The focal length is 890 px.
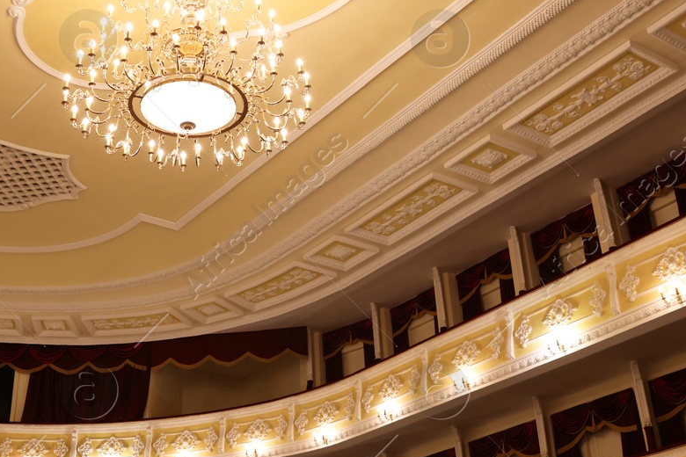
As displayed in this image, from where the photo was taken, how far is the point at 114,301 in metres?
13.6

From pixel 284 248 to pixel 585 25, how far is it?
5106mm

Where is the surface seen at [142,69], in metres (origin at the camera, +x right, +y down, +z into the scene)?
(-1.56, -1.23, 6.79)

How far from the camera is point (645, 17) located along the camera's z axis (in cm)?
840

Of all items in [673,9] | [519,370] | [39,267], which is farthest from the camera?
[39,267]

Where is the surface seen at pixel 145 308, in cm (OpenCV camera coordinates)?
(-308, 124, 1375)

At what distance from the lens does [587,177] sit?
35.2ft

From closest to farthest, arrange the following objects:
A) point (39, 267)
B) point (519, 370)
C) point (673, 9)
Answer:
point (673, 9), point (519, 370), point (39, 267)

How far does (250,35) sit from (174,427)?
25.0ft

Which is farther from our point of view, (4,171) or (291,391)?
(291,391)

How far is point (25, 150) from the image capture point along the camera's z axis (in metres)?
9.90

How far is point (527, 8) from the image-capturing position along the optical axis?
8354mm

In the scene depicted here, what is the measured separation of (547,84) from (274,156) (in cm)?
306

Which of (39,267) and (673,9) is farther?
(39,267)

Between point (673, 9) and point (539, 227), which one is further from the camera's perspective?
point (539, 227)

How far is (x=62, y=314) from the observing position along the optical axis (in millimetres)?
13848

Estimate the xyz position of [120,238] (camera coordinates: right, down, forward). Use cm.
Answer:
(-304, 14, 1196)

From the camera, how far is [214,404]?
15.1 metres

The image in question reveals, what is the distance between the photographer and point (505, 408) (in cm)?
1146

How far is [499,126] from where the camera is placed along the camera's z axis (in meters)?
9.72

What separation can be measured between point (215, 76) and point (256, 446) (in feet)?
25.2

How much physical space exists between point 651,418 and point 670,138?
305 cm

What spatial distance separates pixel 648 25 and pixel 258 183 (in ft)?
15.2
